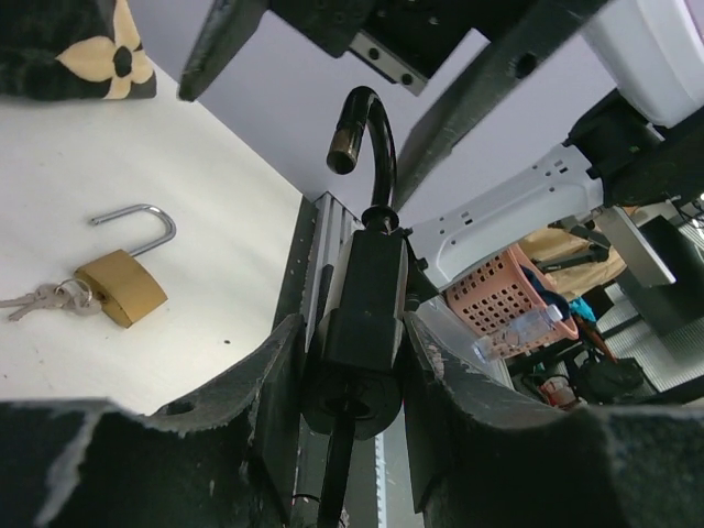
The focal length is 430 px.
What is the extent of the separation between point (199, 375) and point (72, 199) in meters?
0.183

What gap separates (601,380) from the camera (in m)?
3.207

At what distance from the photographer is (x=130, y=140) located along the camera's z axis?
1.500 ft

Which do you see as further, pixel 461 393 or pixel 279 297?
pixel 279 297

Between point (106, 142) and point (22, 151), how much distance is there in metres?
0.087

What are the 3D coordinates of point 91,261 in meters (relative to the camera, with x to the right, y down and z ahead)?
(-0.204, -0.002, 0.325)

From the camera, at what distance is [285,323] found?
128 mm

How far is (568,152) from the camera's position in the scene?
43.1 cm

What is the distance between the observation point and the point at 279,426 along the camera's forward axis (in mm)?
94

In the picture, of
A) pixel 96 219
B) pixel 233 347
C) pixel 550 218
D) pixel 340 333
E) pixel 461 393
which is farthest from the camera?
pixel 550 218

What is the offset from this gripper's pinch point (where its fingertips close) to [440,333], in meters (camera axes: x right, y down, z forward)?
(0.154, 0.112, 0.647)

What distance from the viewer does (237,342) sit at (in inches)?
16.15

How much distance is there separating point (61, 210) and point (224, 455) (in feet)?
1.217

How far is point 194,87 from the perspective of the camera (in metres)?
0.147

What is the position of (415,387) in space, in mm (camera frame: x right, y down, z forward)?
(13, 30, 102)

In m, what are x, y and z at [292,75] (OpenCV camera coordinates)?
(-0.104, -0.293, 0.665)

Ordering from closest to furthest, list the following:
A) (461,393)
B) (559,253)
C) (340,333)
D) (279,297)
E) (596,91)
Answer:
(461,393) → (340,333) → (279,297) → (596,91) → (559,253)

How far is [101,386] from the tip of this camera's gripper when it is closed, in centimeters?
23.3

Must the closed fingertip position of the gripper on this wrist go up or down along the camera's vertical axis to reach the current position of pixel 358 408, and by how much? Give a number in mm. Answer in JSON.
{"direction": "down", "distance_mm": 19}

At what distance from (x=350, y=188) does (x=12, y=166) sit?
0.524 m

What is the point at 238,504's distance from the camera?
67 mm

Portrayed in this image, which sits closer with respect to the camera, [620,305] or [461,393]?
[461,393]

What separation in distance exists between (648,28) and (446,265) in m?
0.258

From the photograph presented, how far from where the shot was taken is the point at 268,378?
8.8 cm

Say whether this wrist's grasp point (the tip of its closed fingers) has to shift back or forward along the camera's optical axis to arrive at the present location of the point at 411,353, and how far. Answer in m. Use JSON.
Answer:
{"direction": "back", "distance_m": 0.043}

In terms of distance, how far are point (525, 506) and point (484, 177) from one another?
0.762m

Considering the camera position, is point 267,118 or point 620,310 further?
point 620,310
